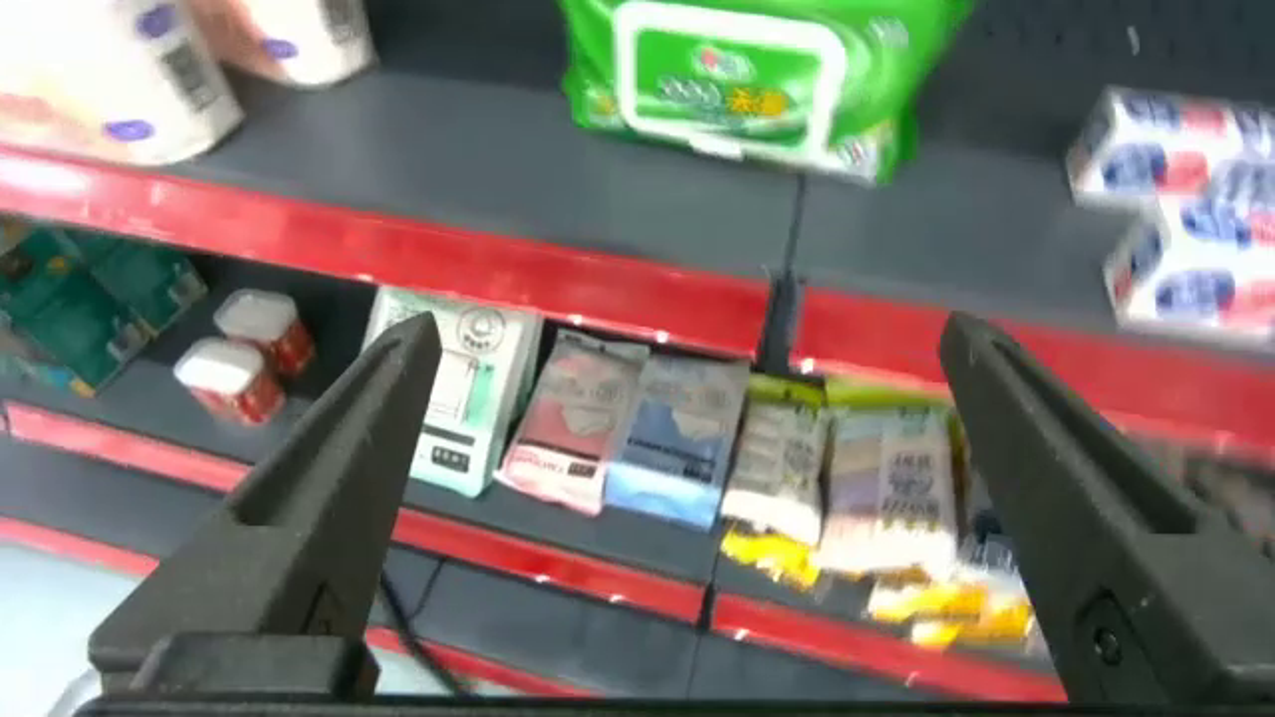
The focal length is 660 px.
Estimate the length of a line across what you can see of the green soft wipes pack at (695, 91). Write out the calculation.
Actual size ≈ 19.2 cm
Opposite edges: (566, 91), (913, 91)
Apparent size = 913 - 566 = 347 px
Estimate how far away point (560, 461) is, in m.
0.68
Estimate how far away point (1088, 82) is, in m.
0.44
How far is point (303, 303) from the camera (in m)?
0.88
